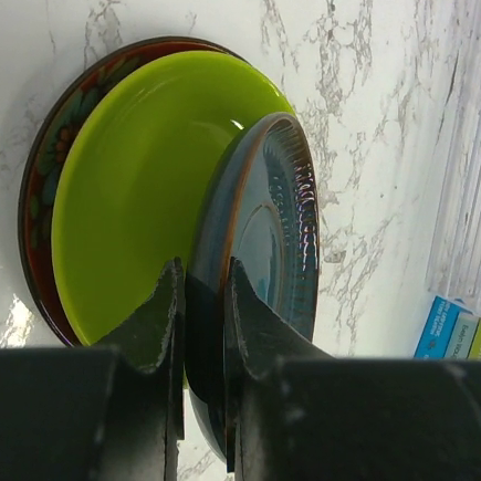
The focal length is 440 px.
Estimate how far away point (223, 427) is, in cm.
11.4
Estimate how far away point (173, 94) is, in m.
0.186
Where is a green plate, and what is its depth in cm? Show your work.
Position in the image: (146, 152)
Edges: (60, 298), (230, 57)
Size in pixels = sqrt((230 - 60)^2 + (298 - 57)^2) = 295 px
Real size ≈ 12.2 cm
Depth = focal length * real size / size in pixels = 440 * 12.2 / 295 = 18.2 cm
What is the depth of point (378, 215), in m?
0.348
